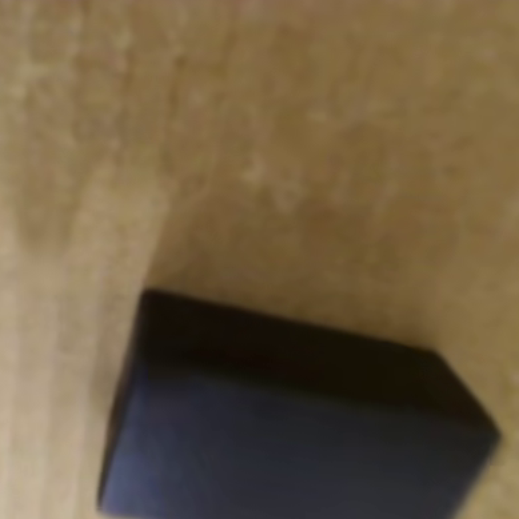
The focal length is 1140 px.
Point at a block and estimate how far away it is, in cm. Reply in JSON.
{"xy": [288, 444], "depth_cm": 10.4}
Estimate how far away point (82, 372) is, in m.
0.122
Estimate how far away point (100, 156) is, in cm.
10.4
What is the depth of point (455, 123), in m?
0.102
